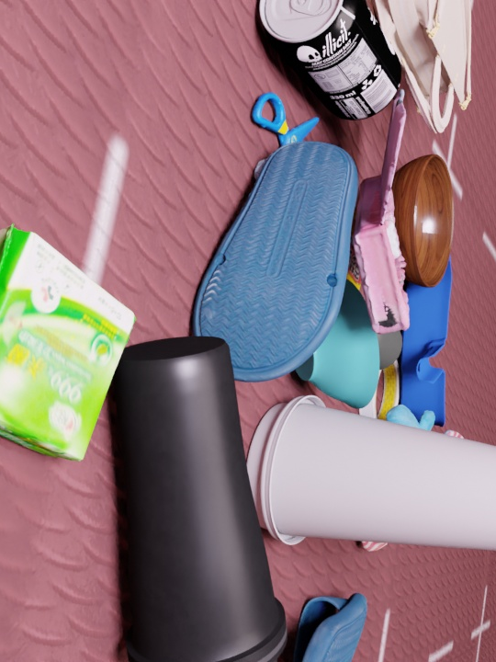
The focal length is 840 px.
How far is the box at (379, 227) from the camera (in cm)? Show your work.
Endpoints: (396, 94), (401, 331)
Physical span ≈ 21.0 cm
Span in the image = √((401 − 396)² + (331 − 94)²) = 237 px
Depth = focal length × physical span ÷ span in the image = 840 × 21.0 ÷ 237 = 74.4 cm
